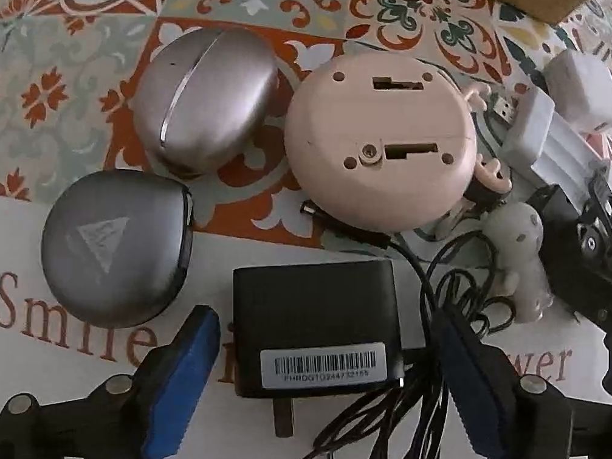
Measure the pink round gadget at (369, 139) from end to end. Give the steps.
Actual size: about 6.7 cm
Edge pixels: (285, 128), (476, 155)
Size in pixels = sqrt((476 - 285)^2 + (155 - 128)^2) = 193 px
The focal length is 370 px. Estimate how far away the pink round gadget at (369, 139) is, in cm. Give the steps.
Depth = focal length * actual size / size in pixels = 370 * 6.7 / 193 = 12.8 cm
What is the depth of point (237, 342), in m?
0.11
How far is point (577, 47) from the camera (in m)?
0.21
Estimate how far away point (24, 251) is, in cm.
11.8
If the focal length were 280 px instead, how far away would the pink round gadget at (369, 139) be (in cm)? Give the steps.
Depth = focal length * actual size / size in pixels = 280 * 6.7 / 193 = 9.7 cm
